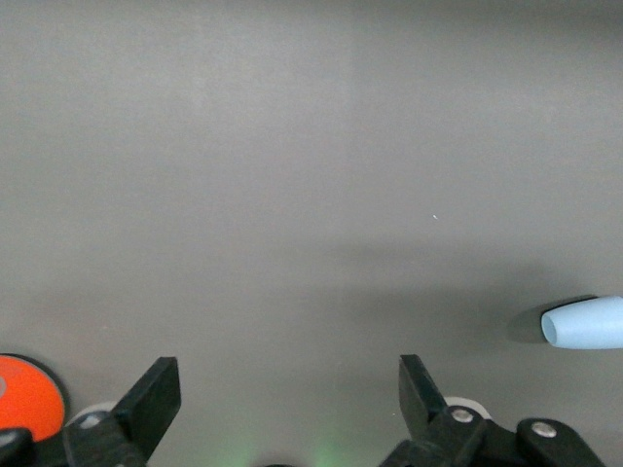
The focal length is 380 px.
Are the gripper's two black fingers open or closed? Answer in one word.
Open
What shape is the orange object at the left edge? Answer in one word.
Round
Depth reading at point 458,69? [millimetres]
517 millimetres
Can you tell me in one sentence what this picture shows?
Two black gripper fingers reach over a mostly bare grey surface, with a round orange object at the left edge and a light blue, rounded object at the right edge.
